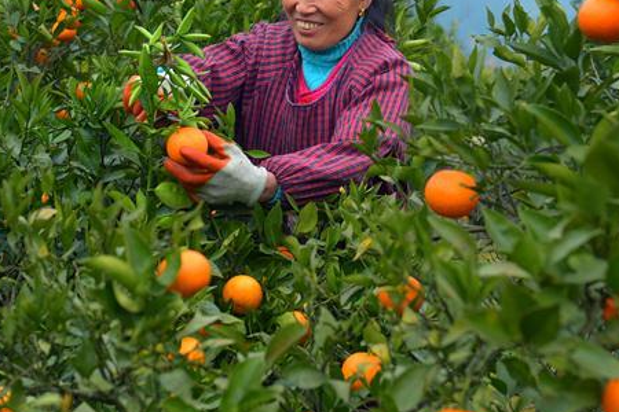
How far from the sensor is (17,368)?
1345 mm

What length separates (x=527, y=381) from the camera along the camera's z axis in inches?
47.5

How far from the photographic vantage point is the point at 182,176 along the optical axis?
1.89 m

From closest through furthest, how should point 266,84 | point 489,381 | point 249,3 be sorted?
point 489,381 < point 266,84 < point 249,3

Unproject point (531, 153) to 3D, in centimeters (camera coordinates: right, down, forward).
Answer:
(30, -7, 147)

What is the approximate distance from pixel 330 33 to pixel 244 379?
62.1 inches

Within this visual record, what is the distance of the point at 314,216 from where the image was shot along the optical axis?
2.03 meters

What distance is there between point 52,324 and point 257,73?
1.46 m

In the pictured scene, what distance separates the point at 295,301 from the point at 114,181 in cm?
44

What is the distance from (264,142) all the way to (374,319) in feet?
3.56

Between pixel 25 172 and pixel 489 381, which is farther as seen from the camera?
pixel 25 172

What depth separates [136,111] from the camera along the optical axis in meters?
1.99

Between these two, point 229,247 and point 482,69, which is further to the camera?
point 229,247

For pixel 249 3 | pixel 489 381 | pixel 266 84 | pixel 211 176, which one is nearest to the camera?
pixel 489 381

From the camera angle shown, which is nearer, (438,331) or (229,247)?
(438,331)

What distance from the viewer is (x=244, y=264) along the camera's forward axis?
2125mm

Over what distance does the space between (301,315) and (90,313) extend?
0.57 m

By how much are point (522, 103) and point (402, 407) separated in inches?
17.3

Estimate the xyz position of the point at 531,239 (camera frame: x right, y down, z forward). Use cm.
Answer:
(23, 4, 112)

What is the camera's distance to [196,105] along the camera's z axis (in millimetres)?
2153

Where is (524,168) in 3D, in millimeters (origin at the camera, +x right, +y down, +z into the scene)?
(303, -53, 1505)

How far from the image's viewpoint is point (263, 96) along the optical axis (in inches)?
106

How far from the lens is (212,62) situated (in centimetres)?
265
